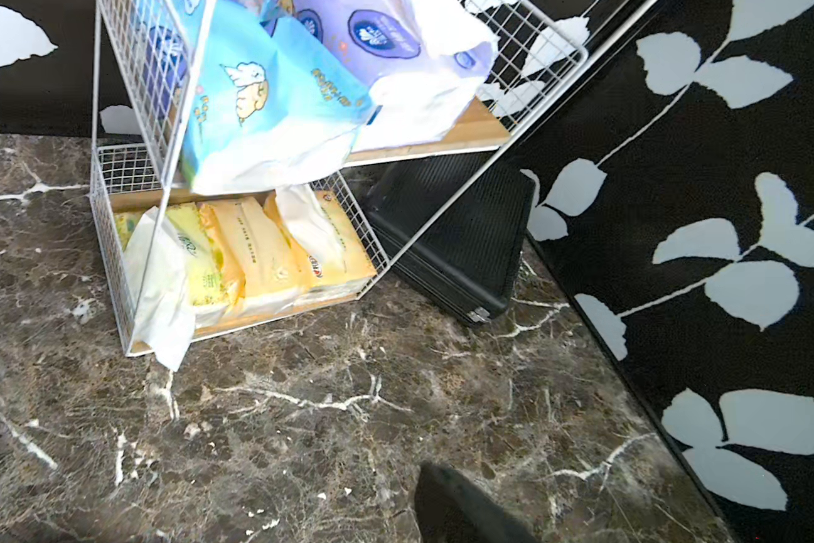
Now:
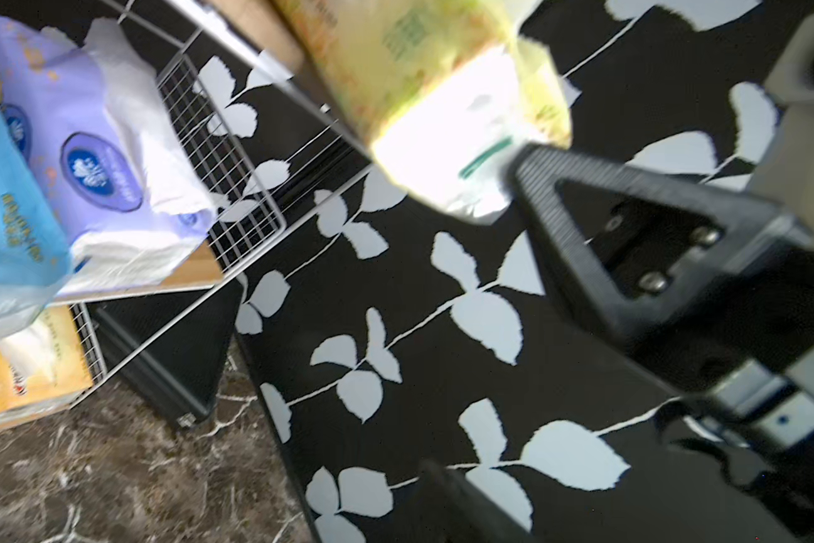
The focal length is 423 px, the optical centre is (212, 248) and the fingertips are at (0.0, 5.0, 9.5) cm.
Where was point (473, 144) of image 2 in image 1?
out of view
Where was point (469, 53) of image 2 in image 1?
out of view
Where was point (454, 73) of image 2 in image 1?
out of view
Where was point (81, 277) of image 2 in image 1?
[375, 129]
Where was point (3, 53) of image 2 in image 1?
out of view
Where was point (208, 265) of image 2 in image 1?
[490, 126]
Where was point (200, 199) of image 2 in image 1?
[477, 36]
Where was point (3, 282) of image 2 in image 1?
[328, 117]
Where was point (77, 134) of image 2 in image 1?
[356, 12]
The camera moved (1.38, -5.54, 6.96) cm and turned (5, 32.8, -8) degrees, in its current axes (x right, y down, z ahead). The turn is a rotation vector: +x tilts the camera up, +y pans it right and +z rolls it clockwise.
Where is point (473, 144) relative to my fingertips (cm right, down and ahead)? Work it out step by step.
Same point in image 1: out of view, so can't triangulate
Estimated depth ≈ 14.9 cm
Right of the camera ≈ 9.2 cm
Down from the camera ≈ -3.4 cm
Offset = (right, down, depth) − fingertips = (9.2, -3.4, 14.9) − (0.0, 5.0, 9.5) = (9.2, -8.4, 5.4) cm
Between the fingers? no
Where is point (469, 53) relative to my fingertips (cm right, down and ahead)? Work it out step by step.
Same point in image 1: out of view, so can't triangulate
Estimated depth ≈ 12.4 cm
Right of the camera ≈ 7.6 cm
Down from the camera ≈ -5.4 cm
Offset = (right, down, depth) − fingertips = (7.6, -5.4, 12.4) − (0.0, 5.0, 9.5) = (7.6, -10.4, 2.9) cm
Between the fingers? no
